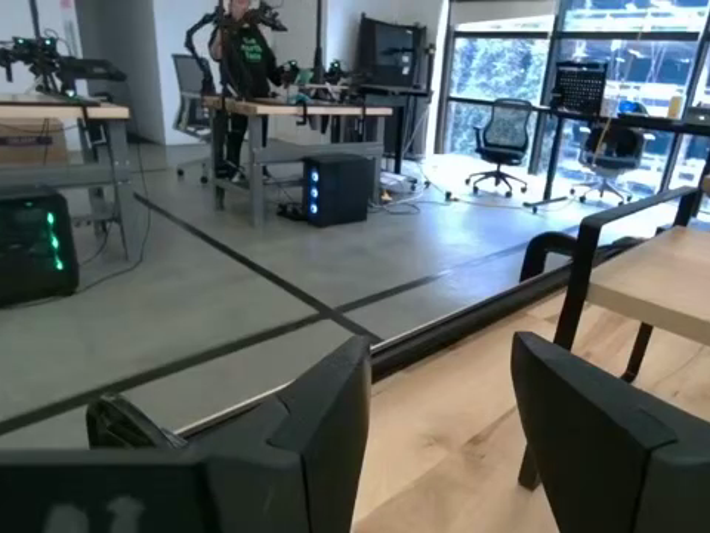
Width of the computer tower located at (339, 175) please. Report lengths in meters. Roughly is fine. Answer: 0.50
